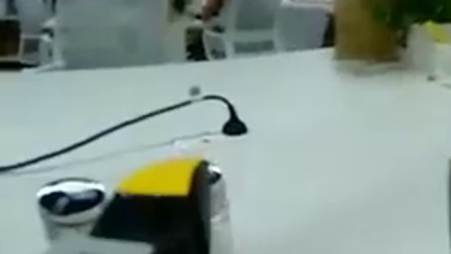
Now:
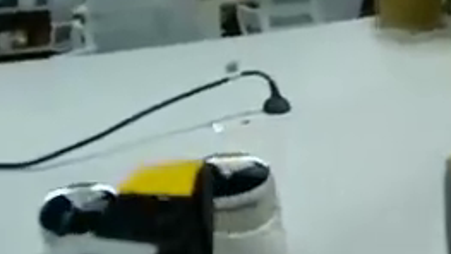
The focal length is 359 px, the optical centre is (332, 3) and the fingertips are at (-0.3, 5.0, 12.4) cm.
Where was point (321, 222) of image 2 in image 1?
[271, 226]
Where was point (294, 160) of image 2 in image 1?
[251, 175]
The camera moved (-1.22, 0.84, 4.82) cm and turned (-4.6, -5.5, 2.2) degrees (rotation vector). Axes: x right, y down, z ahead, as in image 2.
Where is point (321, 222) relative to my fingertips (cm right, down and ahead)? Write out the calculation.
Match in image 1: (271, 226)
Lens distortion: too large to triangulate
Estimated depth ~ 23.3 cm
Right of the camera ~ -0.8 cm
Down from the camera ~ 16.4 cm
From the fingertips = (right, down, depth) - fingertips = (-0.8, 16.4, 23.3) - (-0.3, 5.0, 12.4) = (-0.5, 11.4, 10.9) cm
Between the fingers? no
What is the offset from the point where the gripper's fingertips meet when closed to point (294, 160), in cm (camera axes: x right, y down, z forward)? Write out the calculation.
Match in image 1: (251, 175)
Lens distortion: too large to triangulate
Estimated depth ~ 33.1 cm
Right of the camera ~ -3.8 cm
Down from the camera ~ 15.5 cm
From the fingertips = (right, down, depth) - fingertips = (-3.8, 15.5, 33.1) - (-0.3, 5.0, 12.4) = (-3.5, 10.5, 20.7) cm
Between the fingers? no
